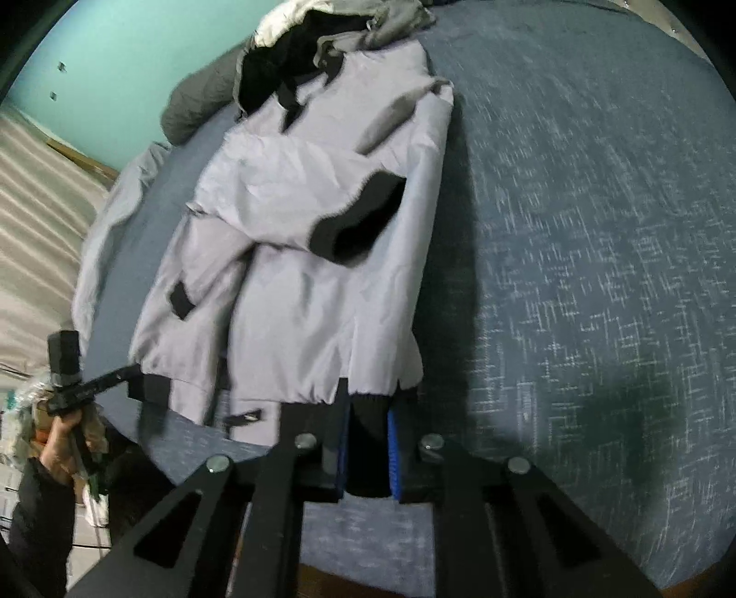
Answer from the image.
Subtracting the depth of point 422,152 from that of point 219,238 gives 145 millimeters.
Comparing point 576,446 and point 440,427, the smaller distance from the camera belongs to point 576,446.
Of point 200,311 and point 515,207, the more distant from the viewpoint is point 200,311.
